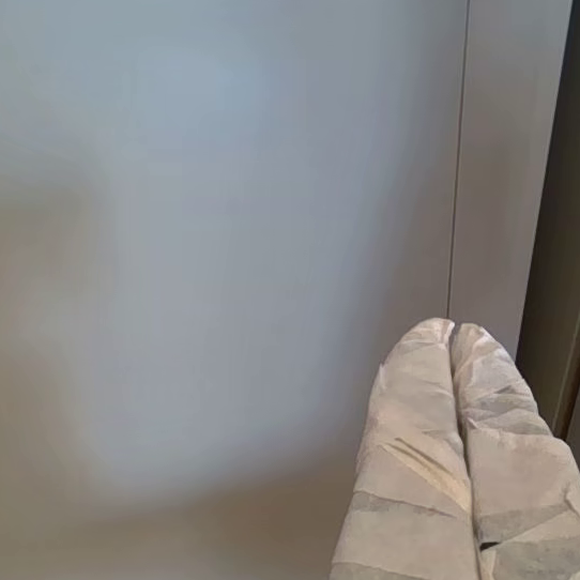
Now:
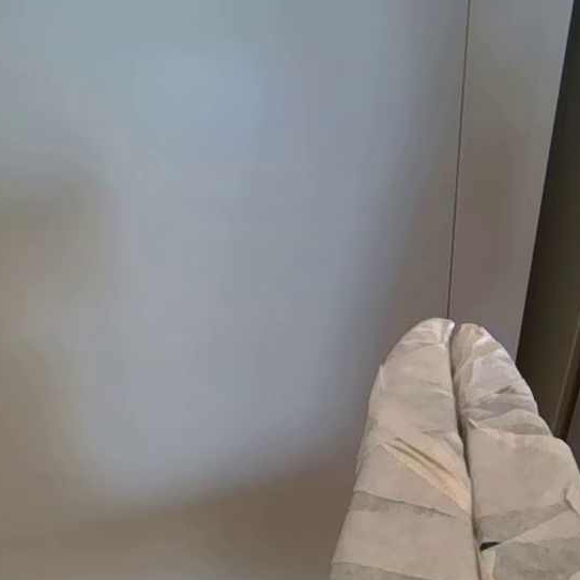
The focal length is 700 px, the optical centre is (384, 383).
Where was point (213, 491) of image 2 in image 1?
[213, 491]
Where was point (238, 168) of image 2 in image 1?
[237, 169]
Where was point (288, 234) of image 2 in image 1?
[288, 235]
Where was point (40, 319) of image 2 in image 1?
[40, 319]
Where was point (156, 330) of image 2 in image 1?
[156, 330]
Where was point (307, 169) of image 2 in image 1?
[307, 170]
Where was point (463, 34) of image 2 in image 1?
[462, 36]
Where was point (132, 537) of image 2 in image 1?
[132, 537]
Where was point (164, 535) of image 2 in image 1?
[164, 535]
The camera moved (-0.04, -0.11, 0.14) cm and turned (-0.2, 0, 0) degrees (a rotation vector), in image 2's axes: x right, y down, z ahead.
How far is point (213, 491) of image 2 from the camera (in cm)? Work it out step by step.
Same point in image 1: (213, 491)
Lens distortion: small
Corrected for the turn = (213, 491) rotated by (0.2, 0, 0) degrees = (213, 488)
Shift in y = 488 - 491 = -3 px, too small to triangulate
Depth by eye ≈ 48.5 cm
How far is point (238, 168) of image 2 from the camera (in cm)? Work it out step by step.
Same point in image 1: (237, 169)
Lens distortion: small
Corrected for the turn = (237, 169) rotated by (0.2, 0, 0) degrees = (237, 166)
Shift in y = 166 - 168 = -2 px, too small to triangulate
Depth by eye ≈ 34.1 cm
